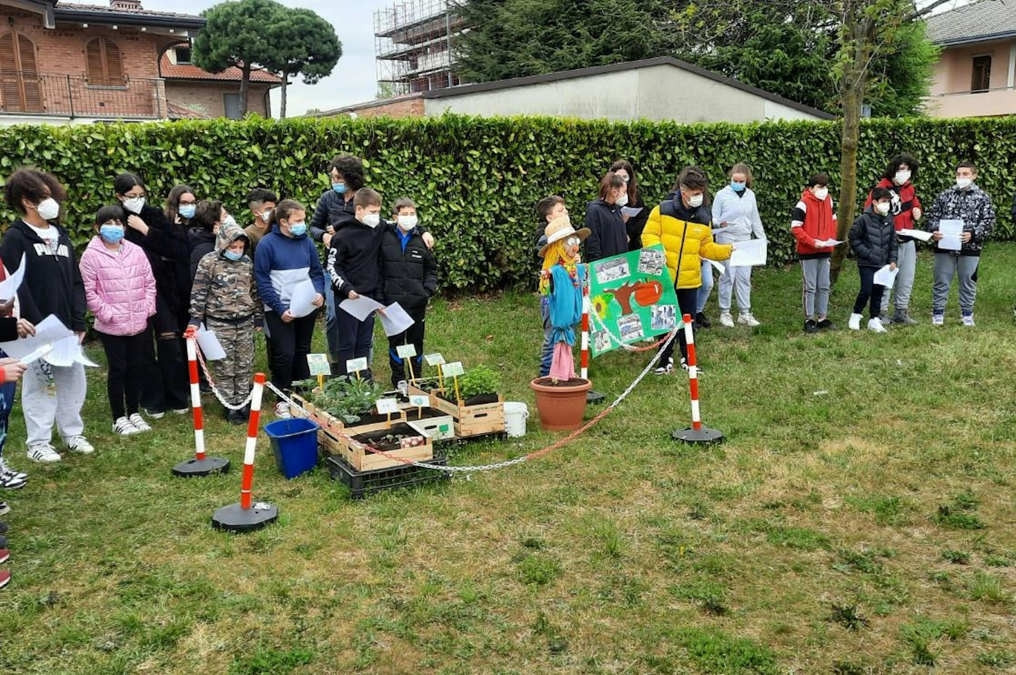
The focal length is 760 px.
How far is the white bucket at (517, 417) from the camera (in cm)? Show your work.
Opposite edges: (515, 401), (515, 438)
True size ≈ 31.5 cm
Size in pixels = 438 − 401 = 37 px
Depth = focal length × true size ÷ size in pixels = 760 × 31.5 ÷ 37 = 647.0 cm
